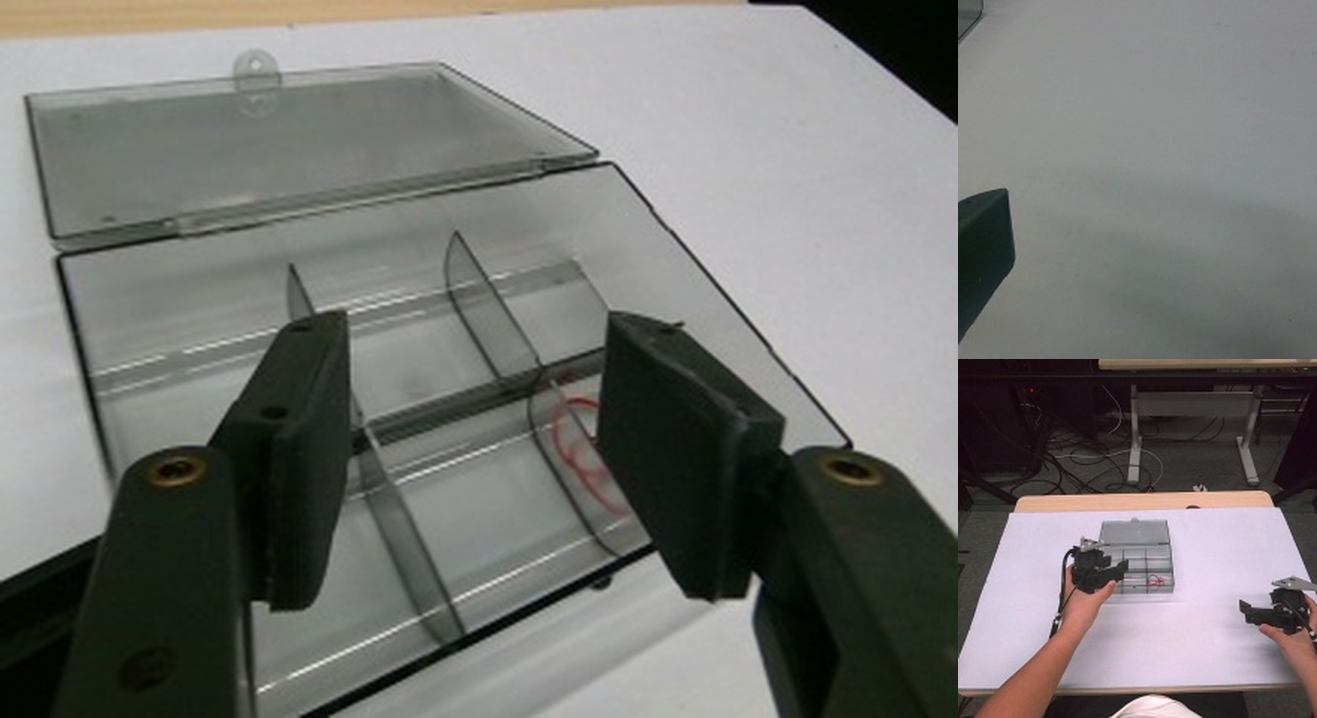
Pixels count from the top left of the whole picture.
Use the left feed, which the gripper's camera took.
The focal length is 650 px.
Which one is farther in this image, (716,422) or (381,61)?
(381,61)

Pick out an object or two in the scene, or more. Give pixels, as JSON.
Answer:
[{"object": "clear box", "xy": [430, 434]}]

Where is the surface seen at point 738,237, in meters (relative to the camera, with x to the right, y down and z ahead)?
(0.116, -0.055, 0.301)

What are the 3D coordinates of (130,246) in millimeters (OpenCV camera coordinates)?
(-91, -29, 163)

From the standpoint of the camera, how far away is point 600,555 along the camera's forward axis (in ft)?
0.637

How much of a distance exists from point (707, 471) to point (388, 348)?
0.148m

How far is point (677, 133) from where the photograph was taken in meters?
0.339

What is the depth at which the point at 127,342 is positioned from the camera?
19.0 centimetres

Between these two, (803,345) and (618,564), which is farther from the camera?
(803,345)

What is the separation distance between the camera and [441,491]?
0.627 ft

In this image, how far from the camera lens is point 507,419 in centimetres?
21.1

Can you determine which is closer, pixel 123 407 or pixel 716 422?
pixel 716 422

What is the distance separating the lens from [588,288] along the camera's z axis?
0.257 m

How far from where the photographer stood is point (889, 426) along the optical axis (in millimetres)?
259

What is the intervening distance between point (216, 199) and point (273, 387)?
12.1 centimetres

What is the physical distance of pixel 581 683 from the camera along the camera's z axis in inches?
6.85

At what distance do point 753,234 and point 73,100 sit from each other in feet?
0.966

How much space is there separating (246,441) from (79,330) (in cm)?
9.5
